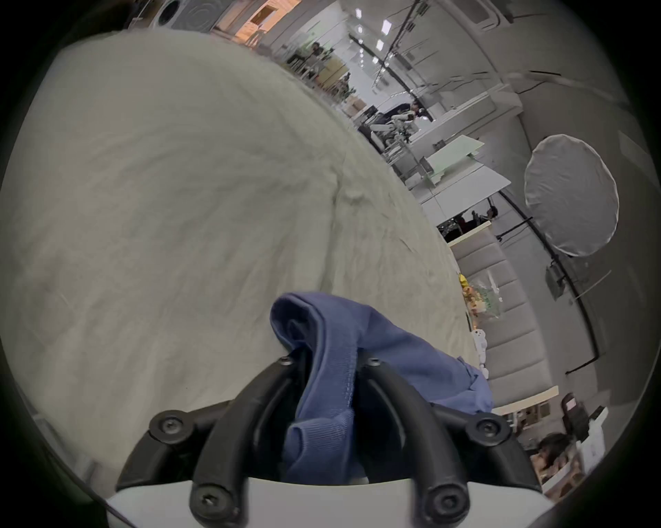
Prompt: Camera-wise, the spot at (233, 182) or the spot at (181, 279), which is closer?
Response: The spot at (181, 279) is closest.

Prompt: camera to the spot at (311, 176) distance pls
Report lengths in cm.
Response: Depth: 21.9 centimetres.

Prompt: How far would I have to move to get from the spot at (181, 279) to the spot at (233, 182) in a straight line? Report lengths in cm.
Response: Approximately 8.7 centimetres.

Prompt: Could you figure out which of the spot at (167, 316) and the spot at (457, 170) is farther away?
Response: The spot at (457, 170) is the farther one.

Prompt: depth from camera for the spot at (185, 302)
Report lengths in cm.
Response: Roughly 7.6 centimetres from the viewpoint.

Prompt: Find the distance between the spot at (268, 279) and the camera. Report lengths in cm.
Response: The spot at (268, 279) sits about 11.8 centimetres away.

